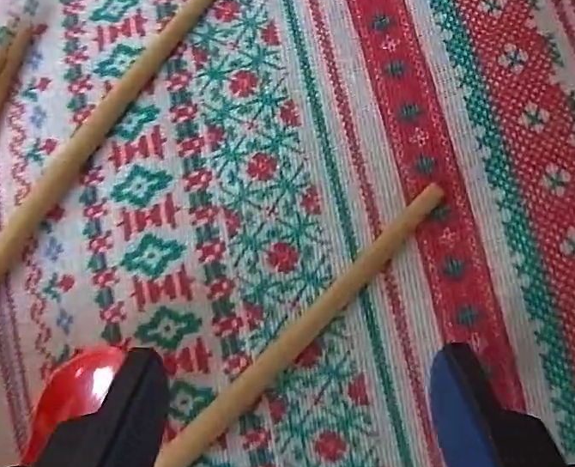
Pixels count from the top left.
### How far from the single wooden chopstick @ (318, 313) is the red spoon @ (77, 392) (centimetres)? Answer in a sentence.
Taking depth into account, the red spoon @ (77, 392) and the single wooden chopstick @ (318, 313) are 6.2 centimeters apart.

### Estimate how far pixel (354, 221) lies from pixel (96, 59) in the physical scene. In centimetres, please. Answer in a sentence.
As the crow flies, pixel (96, 59) to pixel (354, 221) is 8.4 centimeters.

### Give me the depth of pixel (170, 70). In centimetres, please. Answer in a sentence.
The camera sees pixel (170, 70) at a depth of 15.7 centimeters.

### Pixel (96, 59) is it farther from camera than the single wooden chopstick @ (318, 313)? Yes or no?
Yes.

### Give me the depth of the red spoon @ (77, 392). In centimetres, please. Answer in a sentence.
Relative to the camera, the red spoon @ (77, 392) sits at a depth of 14.4 centimeters.

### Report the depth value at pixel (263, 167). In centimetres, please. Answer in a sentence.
The distance between the lens and pixel (263, 167) is 14.8 centimeters.

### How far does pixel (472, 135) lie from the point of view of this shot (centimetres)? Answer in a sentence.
The z-distance from the camera to pixel (472, 135) is 13.7 centimeters.

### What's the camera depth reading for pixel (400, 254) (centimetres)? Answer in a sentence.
Measured from the camera, pixel (400, 254) is 13.8 centimeters away.

